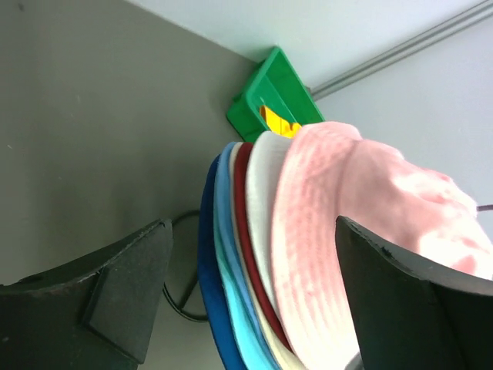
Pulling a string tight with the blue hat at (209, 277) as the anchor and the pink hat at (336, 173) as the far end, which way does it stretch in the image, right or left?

right

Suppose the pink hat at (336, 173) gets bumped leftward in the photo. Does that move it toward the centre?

yes

